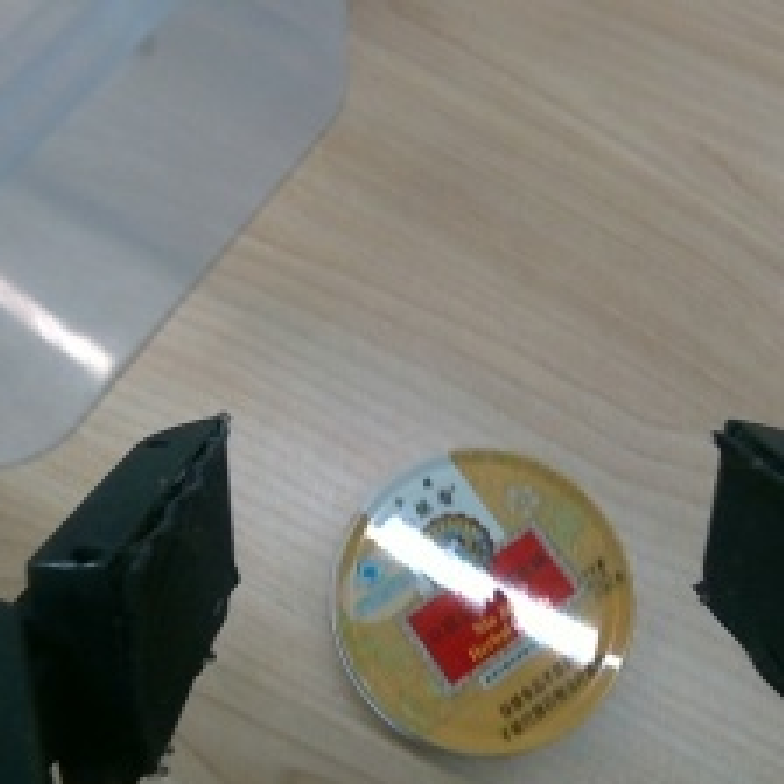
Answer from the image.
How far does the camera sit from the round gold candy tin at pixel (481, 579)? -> It's 17.6 centimetres away.
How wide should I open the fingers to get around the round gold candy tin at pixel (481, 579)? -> That'd be about 6.8 centimetres.
